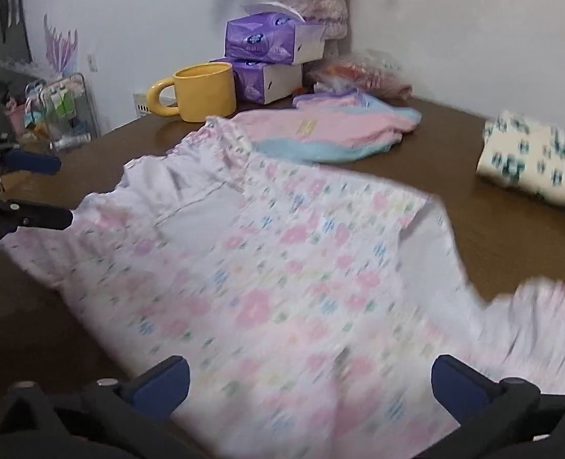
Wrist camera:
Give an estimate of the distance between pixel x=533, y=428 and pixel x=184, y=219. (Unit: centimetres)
Estimated: 33.6 centimetres.
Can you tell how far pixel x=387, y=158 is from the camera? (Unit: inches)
Somewhere near 17.6 inches.
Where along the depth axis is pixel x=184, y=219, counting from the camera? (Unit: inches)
It's 14.2 inches away.
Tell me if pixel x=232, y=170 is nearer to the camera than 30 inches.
yes
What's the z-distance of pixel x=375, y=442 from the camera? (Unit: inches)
Approximately 7.1 inches.
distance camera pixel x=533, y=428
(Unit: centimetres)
It's roughly 6.4 centimetres from the lens.
